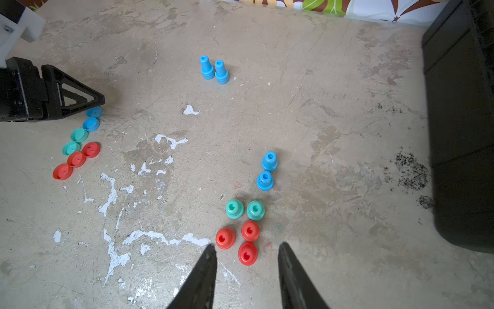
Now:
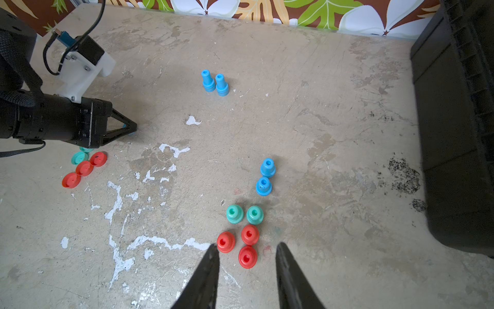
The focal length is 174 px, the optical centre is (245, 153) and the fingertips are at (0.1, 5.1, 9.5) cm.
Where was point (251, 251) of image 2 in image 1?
[251, 249]
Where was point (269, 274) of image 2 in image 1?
[269, 271]
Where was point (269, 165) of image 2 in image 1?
[272, 159]
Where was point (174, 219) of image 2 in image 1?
[171, 213]
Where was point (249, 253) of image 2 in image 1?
[249, 251]
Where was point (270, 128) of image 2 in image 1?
[272, 119]
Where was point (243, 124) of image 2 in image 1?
[243, 115]
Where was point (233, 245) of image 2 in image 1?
[232, 241]
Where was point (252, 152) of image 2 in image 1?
[253, 144]
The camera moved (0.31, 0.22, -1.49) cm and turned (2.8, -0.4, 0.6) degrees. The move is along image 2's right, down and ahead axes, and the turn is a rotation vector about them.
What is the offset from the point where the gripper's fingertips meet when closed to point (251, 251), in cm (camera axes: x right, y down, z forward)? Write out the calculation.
In image 1: (251, 249)
Lens distortion: small
With the camera's turn undone = (251, 249) rotated by (-2.8, 0.4, -0.6) degrees = (253, 260)
Disparity in y = 260 - 251 = 9 px, too small to triangulate
Depth by eye ≈ 22.6 cm
Right of the camera ≈ 0.7 cm
Down from the camera ≈ 11.9 cm
From the fingertips = (right, down, depth) - fingertips = (0.7, 11.9, 22.6) - (0.1, 5.1, 9.5) = (0.6, 6.8, 13.1) cm
Would the fingertips close on that exact spot? no
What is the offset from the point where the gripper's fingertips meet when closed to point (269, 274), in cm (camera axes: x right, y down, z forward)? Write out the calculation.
In image 1: (269, 271)
Lens distortion: small
With the camera's turn undone = (269, 271) rotated by (-2.8, 0.4, -0.6) degrees = (272, 284)
Disparity in y = 284 - 274 = 10 px
Pixels from centre = 284 - 153 = 131 px
Depth = (focal length × move down - pixels from centre × move ahead) / disparity = (174 × 0.22 - 131 × (-1.49)) / 10 = (38.28 - (-195.19)) / 10 = 233.47 / 10 = 23.3 cm
Right of the camera ≈ 3.1 cm
Down from the camera ≈ 15.2 cm
From the fingertips = (right, down, depth) - fingertips = (3.1, 15.2, 23.3) - (0.1, 5.1, 9.5) = (3.0, 10.1, 13.8) cm
Would the fingertips close on that exact spot? no
